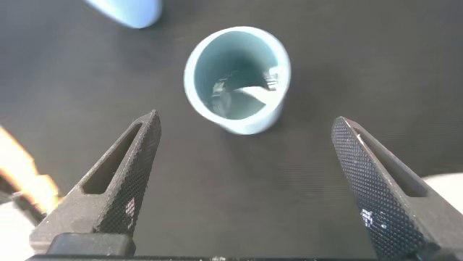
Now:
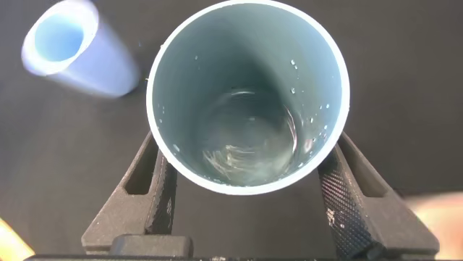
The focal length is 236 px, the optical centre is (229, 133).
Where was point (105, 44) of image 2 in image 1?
out of view
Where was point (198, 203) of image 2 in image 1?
[217, 149]
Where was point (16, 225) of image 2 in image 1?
[32, 149]
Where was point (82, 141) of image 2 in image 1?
[100, 72]
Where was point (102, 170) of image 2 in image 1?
[119, 105]
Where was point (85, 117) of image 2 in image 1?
[103, 47]
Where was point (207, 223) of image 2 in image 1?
[225, 170]
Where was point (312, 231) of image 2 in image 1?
[331, 190]
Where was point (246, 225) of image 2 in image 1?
[264, 176]
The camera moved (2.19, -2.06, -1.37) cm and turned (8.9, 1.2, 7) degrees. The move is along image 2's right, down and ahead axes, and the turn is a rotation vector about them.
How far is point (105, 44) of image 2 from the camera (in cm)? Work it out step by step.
Match in image 1: out of view, so can't triangulate
Depth ≈ 25.6 cm
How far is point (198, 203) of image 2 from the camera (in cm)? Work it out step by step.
Match in image 1: (217, 149)
Lens distortion: small
With the camera's turn undone = (217, 149) rotated by (-8.9, -1.2, -7) degrees = (216, 188)
Parallax in x = 216 - 198 = 18 px
Pixels from centre = 216 - 229 = -13 px
Depth = (focal length · move right - pixels from centre · move ahead) / parallax = (236 · 2.19 - (-13) · (-1.37)) / 18 = (516.84 - 17.81) / 18 = 499.03 / 18 = 27.7 cm
